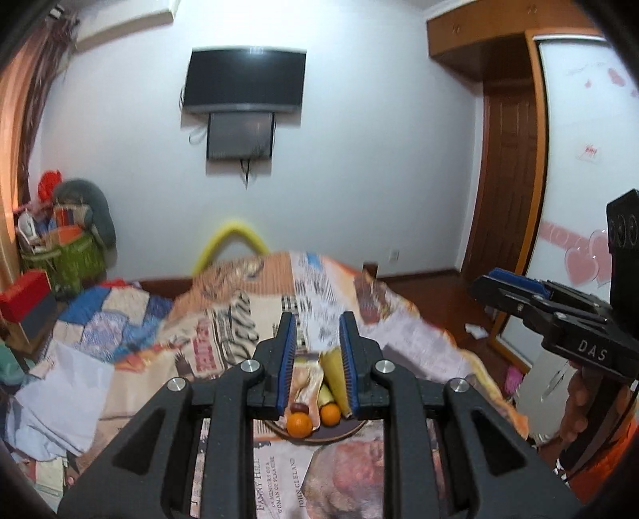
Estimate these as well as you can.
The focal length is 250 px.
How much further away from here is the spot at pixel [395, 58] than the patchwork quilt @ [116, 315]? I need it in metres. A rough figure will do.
0.7 metres.

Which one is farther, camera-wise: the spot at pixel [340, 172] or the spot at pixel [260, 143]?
The spot at pixel [340, 172].

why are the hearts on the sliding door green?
they're not green, they're pink

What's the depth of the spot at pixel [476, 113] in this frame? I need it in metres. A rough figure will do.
1.7 metres.

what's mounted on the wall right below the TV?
a smaller dark rectangular panel

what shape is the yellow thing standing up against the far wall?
It's a curved arch, like an upside-down U.

